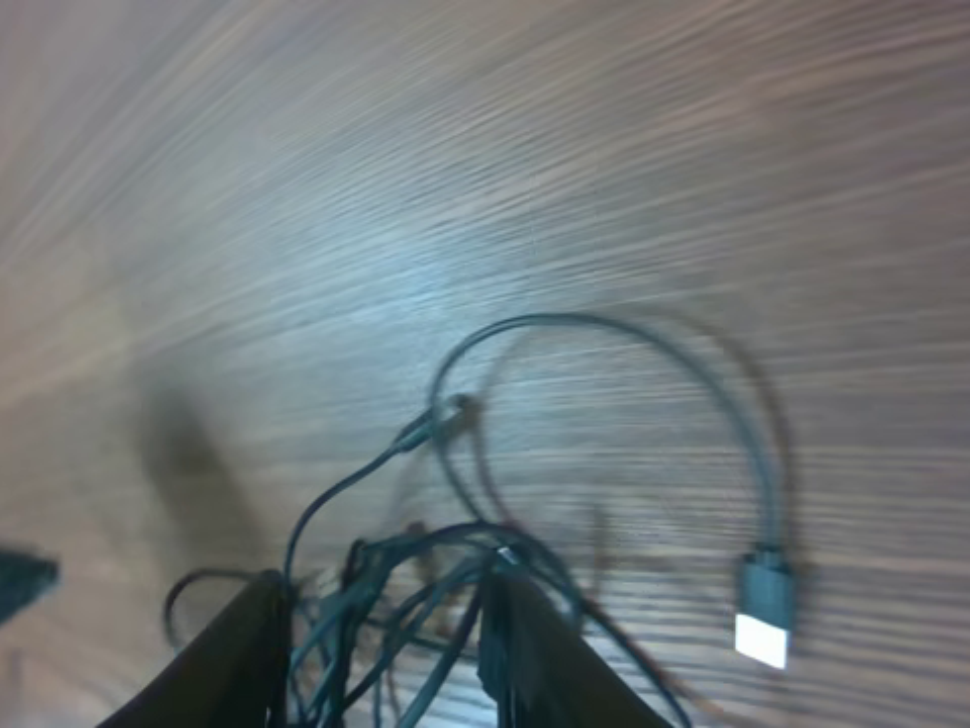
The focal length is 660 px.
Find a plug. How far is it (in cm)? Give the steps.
Position in the image: (766, 583)
Edges: (764, 547), (764, 662)
Size in pixels = 662 - 547 = 115 px
Physical size ≈ 3.4 cm
Depth = focal length · physical size / size in pixels = 660 · 3.4 / 115 = 19.5 cm
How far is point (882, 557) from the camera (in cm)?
16.8
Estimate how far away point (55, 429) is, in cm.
51.0
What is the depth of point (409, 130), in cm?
25.8
